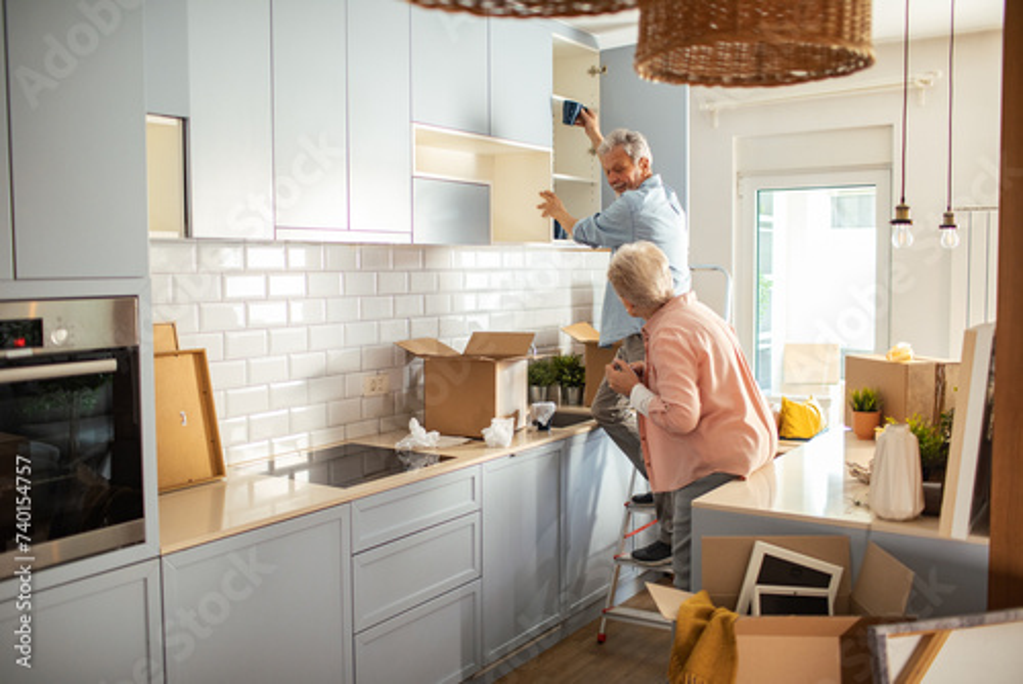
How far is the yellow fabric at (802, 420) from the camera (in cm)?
414.8
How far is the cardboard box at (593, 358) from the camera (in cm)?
445.7
